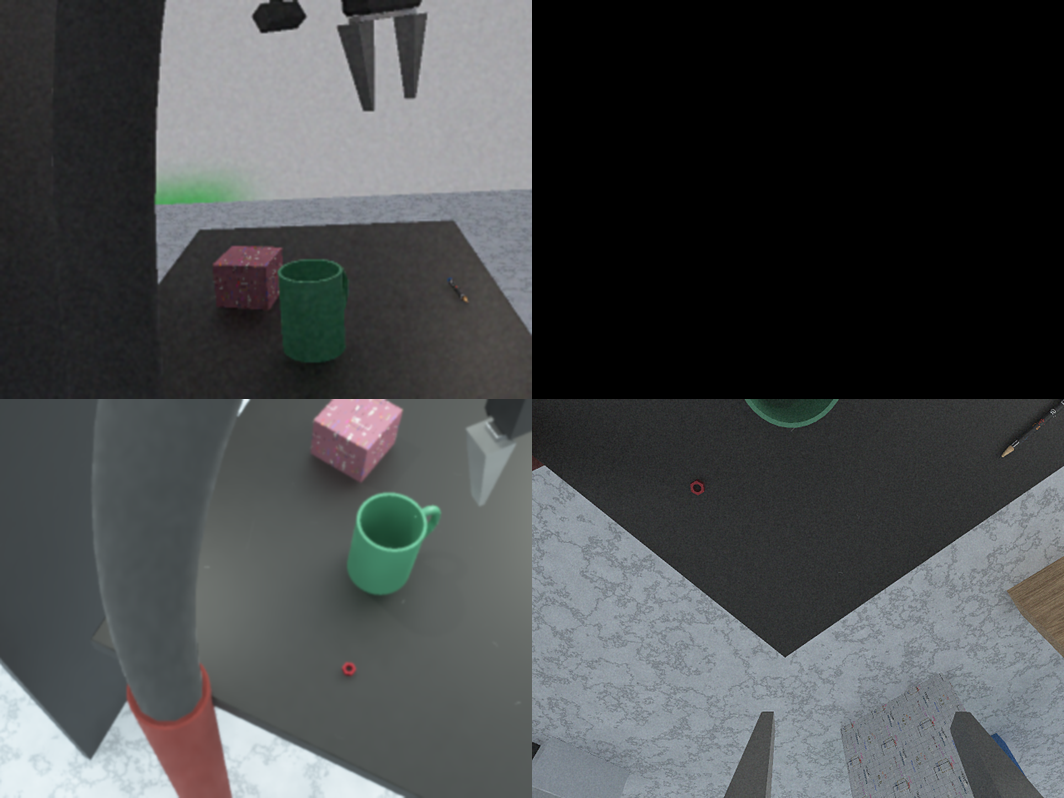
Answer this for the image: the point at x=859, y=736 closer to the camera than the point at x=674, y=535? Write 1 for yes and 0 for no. 0
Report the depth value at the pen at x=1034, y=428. approx. 347 mm
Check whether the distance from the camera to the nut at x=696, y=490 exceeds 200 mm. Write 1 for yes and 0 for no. 1
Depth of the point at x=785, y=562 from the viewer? approx. 421 mm
